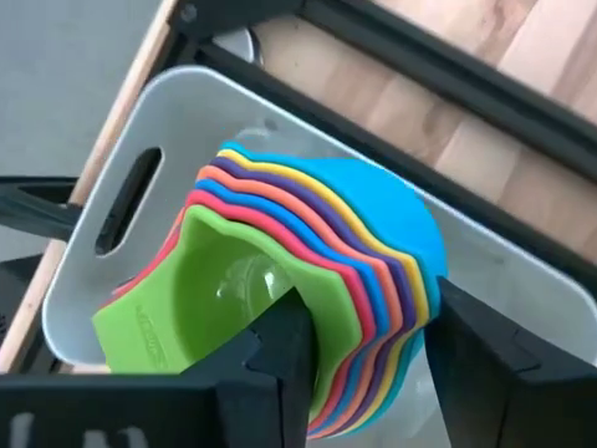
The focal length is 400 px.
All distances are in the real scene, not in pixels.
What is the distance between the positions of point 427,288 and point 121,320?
0.322ft

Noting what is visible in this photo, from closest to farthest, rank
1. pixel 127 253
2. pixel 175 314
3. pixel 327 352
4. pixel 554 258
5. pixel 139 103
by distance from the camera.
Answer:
pixel 327 352 → pixel 175 314 → pixel 139 103 → pixel 554 258 → pixel 127 253

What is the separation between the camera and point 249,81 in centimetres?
22.6

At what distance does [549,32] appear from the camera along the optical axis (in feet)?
0.64

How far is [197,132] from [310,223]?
0.442 ft

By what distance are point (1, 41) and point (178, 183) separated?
3.816ft

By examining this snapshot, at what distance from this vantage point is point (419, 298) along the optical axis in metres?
0.09

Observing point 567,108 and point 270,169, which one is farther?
point 567,108

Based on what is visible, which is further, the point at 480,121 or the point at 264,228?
the point at 480,121

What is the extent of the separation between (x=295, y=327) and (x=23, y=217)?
21.6 centimetres

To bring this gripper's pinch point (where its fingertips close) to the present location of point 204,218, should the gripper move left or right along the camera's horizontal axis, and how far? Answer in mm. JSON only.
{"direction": "left", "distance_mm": 43}

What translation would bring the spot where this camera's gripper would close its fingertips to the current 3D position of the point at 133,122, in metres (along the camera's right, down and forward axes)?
(-0.088, -0.062, 0.066)

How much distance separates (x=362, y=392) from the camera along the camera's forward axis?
0.10 meters

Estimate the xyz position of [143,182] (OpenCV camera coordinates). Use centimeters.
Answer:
(-8.3, -2.2, 22.5)

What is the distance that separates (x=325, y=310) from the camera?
0.09m

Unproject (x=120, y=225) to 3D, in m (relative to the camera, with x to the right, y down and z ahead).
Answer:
(-0.096, 0.001, 0.225)

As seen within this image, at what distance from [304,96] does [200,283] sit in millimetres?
135

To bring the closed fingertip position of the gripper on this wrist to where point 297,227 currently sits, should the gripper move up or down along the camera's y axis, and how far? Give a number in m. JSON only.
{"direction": "up", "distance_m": 0.019}

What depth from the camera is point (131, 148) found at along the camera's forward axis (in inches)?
7.15

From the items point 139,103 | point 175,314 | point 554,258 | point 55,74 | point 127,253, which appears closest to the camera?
point 175,314

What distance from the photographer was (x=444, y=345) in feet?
0.27

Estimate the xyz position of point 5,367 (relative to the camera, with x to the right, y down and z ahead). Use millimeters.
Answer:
(-194, 95, 279)

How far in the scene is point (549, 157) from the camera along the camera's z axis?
199 mm

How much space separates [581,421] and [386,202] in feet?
0.22

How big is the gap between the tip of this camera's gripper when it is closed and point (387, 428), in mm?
158

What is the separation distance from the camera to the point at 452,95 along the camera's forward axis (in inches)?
8.03

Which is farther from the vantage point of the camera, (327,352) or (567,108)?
(567,108)
